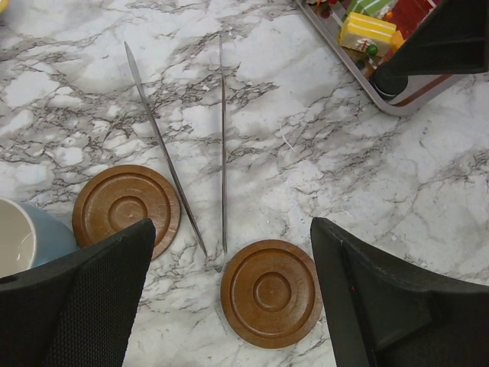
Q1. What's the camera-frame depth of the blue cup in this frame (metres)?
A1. 0.212 m

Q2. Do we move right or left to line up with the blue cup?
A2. left

